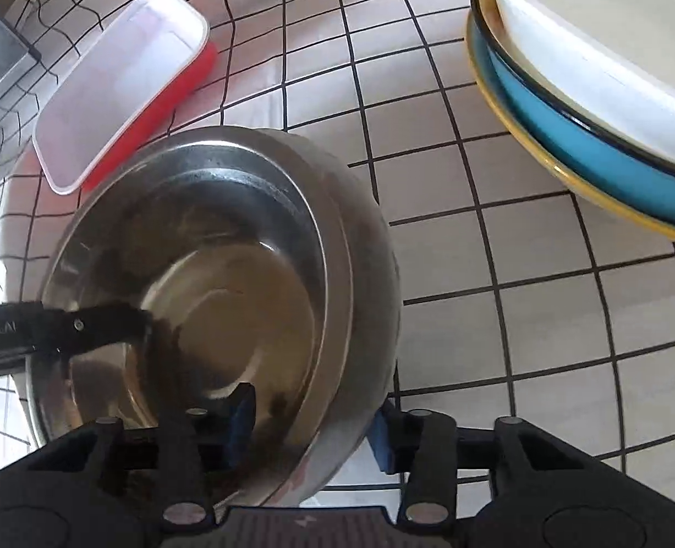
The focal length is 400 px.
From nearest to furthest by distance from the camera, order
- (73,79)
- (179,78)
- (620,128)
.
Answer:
(620,128) → (179,78) → (73,79)

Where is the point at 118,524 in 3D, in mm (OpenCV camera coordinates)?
(-31, 36, 44)

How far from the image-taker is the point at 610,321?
0.493 feet

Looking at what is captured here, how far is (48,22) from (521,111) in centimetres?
44.4

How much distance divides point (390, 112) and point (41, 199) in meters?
0.299

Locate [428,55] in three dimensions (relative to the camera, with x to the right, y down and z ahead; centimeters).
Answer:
(5.9, -13.6, 22.4)

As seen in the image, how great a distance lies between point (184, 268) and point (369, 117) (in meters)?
0.134

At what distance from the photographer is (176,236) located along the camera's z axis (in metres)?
0.161

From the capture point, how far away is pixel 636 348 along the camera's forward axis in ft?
0.466

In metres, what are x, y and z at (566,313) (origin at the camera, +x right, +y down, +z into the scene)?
(0.101, 0.016, 0.158)

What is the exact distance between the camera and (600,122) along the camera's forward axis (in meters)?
0.089

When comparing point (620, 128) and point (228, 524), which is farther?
point (620, 128)

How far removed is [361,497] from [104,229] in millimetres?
164

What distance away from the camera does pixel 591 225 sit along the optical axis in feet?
0.540

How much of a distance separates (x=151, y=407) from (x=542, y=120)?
0.578 feet

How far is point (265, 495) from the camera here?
0.293 feet

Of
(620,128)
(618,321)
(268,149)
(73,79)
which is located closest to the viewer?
(620,128)

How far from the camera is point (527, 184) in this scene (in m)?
0.181

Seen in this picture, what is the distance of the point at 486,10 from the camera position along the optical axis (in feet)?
0.377

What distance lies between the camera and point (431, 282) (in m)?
0.182

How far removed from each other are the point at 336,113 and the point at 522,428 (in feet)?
0.666

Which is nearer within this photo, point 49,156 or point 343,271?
point 343,271

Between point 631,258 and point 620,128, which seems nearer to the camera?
point 620,128
